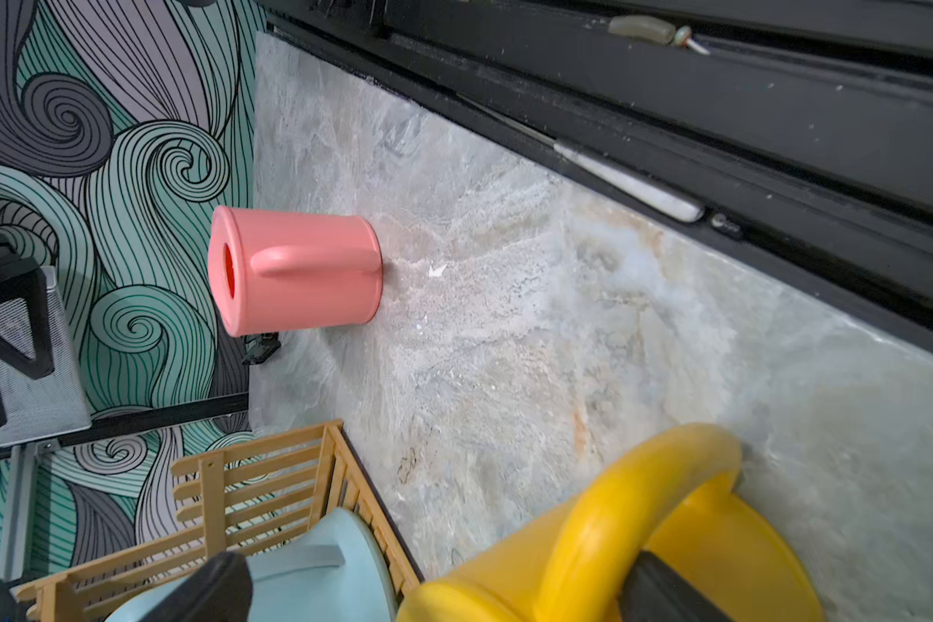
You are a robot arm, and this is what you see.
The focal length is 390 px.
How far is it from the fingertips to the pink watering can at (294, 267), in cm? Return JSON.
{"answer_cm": 22.2}

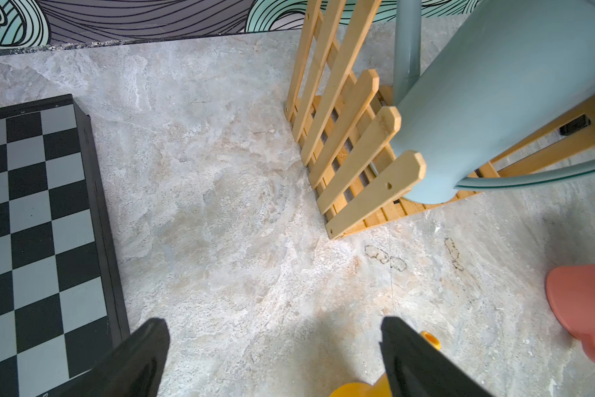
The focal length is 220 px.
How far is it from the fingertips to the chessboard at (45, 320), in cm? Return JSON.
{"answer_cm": 23.8}

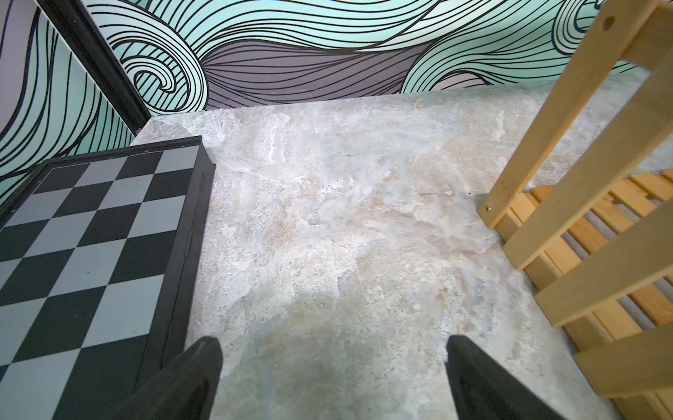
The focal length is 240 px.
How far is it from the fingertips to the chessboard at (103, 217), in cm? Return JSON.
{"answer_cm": 21.3}

